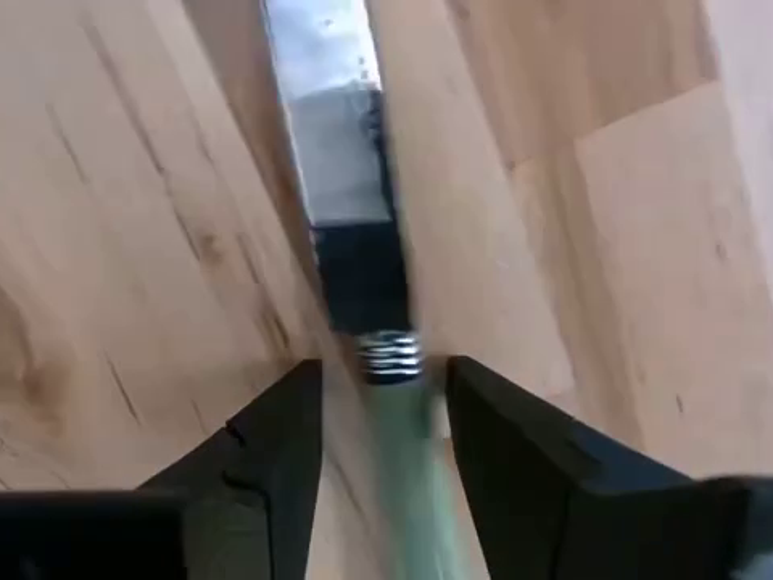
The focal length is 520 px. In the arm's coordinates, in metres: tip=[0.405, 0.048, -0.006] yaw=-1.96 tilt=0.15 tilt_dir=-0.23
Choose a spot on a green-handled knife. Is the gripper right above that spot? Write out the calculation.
Green-handled knife: at (319, 31)
Going straight down, the gripper lands at: (388, 377)
Offset right in the picture: about -0.013 m
Offset up in the picture: about 0.067 m
Picture right, in the arm's axes = (cos(yaw), sin(yaw)) = (cos(-1.96), sin(-1.96)) = (-0.379, -0.925)
Picture up, in the arm's axes = (-sin(yaw), cos(yaw)) = (0.925, -0.379)
Move = offset right * picture right + offset up * picture up = -0.013 * (-0.379, -0.925) + 0.067 * (0.925, -0.379) = (0.067, -0.013) m
Goal = tip + move = (0.405, 0.048) + (0.067, -0.013) = (0.472, 0.035) m
Distance to move = sqrt(0.067^2 + (-0.013)^2) = 0.068 m
Lined up (within 0.02 m)? 0.068 >= 0.02, so no
